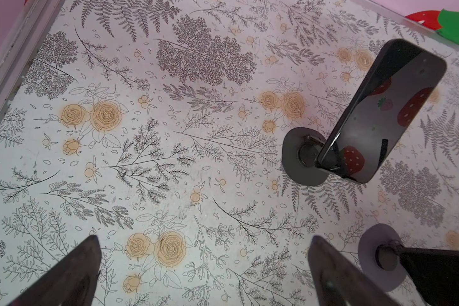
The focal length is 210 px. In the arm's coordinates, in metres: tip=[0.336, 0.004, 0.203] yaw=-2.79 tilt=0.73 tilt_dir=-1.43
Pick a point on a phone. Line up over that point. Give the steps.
Phone: pixel (403, 77)
Going straight down, the gripper lands at: (180, 201)
Error right in the picture ≈ 0.215 m
Error up in the picture ≈ 0.120 m
Picture right, in the arm's axes = (cos(yaw), sin(yaw)) = (cos(-2.79), sin(-2.79)) = (-0.939, -0.344)
Picture up, in the arm's axes = (-sin(yaw), cos(yaw)) = (0.344, -0.939)
Move = error right × picture right + error up × picture up = 0.215 × (-0.939, -0.344) + 0.120 × (0.344, -0.939) = (-0.161, -0.187) m
Goal = tip + move = (0.336, 0.004) + (-0.161, -0.187) = (0.175, -0.183) m
Length of the move = √((-0.161)² + (-0.187)²) = 0.247 m
Lined up before the move (within 0.02 m)? 0.247 ≥ 0.02, so no
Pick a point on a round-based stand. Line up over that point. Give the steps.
Round-based stand: pixel (302, 148)
Going straight down, the gripper lands at: (180, 201)
Error right in the picture ≈ 0.177 m
Error up in the picture ≈ 0.066 m
Picture right, in the arm's axes = (cos(yaw), sin(yaw)) = (cos(-2.79), sin(-2.79)) = (-0.939, -0.344)
Picture up, in the arm's axes = (-sin(yaw), cos(yaw)) = (0.344, -0.939)
Move = error right × picture right + error up × picture up = 0.177 × (-0.939, -0.344) + 0.066 × (0.344, -0.939) = (-0.143, -0.123) m
Goal = tip + move = (0.336, 0.004) + (-0.143, -0.123) = (0.193, -0.119) m
Length of the move = √((-0.143)² + (-0.123)²) = 0.189 m
Lined up before the move (within 0.02 m)? 0.189 ≥ 0.02, so no
